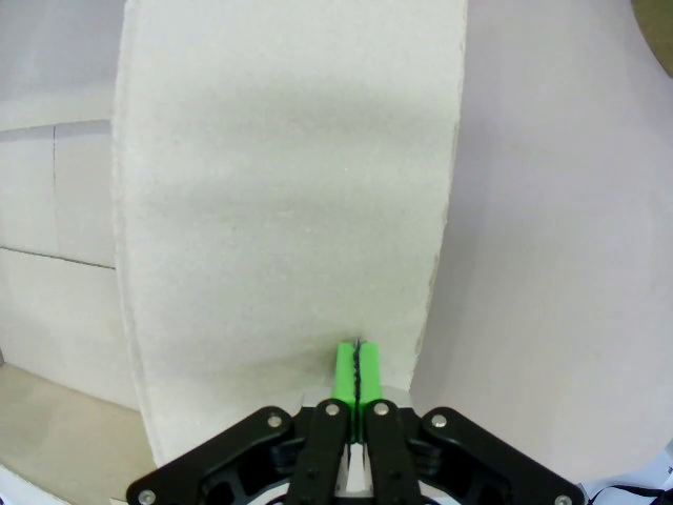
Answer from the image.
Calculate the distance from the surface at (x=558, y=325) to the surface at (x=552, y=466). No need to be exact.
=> ~6 inches
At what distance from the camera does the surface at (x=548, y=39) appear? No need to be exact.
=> Around 7 inches.
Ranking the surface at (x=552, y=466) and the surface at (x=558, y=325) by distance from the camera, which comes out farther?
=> I think the surface at (x=552, y=466).
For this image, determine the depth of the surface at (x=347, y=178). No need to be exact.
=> I'd say 4 inches.
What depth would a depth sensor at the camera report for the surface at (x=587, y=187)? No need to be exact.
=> Approximately 8 inches.
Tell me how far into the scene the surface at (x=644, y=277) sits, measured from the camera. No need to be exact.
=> The camera is 8 inches from the surface at (x=644, y=277).
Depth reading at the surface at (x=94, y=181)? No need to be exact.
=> 8 inches.
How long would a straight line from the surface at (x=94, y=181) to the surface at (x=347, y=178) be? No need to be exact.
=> ~7 inches
